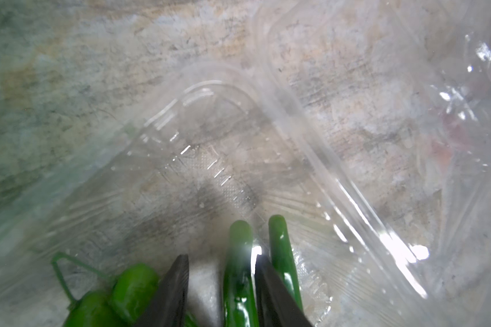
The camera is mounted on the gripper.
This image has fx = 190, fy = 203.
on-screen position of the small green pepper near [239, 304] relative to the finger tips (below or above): below
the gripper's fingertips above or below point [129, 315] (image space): above
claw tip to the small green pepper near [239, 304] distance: 17 mm
